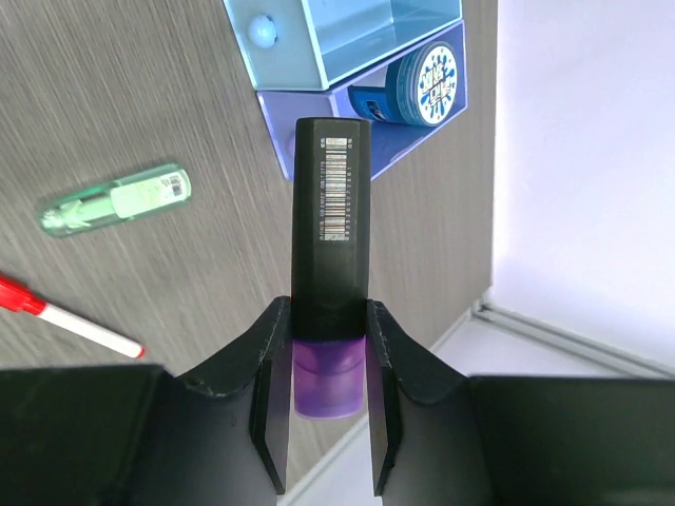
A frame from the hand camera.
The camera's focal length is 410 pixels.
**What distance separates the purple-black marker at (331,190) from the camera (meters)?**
It's 0.130 m away.

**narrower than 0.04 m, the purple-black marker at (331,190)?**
Yes

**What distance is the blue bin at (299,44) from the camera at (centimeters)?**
That's 24.1 cm.

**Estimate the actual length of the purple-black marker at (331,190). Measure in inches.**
It's 4.1 in long.

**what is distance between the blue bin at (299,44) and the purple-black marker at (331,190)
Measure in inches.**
Estimated: 6.0 in.

